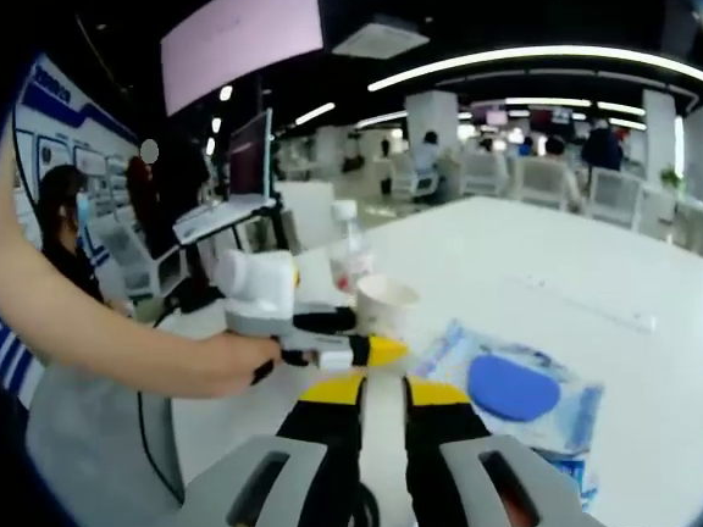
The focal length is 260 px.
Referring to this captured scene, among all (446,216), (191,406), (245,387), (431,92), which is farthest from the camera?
(431,92)

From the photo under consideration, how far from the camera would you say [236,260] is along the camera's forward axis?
0.19 metres

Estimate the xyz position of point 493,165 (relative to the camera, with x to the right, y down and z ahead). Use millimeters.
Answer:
(1595, -1137, 2480)

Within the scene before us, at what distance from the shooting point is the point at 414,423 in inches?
2.81

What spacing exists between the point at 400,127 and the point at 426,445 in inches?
223.21

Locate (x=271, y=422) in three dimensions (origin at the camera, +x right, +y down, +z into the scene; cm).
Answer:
(-9.0, 16.9, 23.1)

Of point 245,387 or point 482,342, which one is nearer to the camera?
point 245,387

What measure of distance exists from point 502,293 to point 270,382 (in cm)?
37.1

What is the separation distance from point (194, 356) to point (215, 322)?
0.28m

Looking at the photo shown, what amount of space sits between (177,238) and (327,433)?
0.64 metres

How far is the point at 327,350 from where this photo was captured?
0.22 m

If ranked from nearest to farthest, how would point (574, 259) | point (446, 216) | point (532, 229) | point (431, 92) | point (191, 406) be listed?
point (191, 406), point (574, 259), point (532, 229), point (446, 216), point (431, 92)

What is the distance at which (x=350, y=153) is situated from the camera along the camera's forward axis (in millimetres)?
5049

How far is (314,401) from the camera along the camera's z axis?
0.09m

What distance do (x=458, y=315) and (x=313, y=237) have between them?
1.85 meters

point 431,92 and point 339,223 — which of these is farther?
point 431,92

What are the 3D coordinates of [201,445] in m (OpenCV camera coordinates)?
(-0.173, 0.199, 0.197)

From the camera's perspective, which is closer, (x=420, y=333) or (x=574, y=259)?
(x=420, y=333)

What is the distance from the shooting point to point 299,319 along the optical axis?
27.9cm

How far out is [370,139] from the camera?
4.83 meters

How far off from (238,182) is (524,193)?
2251 mm

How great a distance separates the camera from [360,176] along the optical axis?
15.802 ft

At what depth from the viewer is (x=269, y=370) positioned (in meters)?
0.23
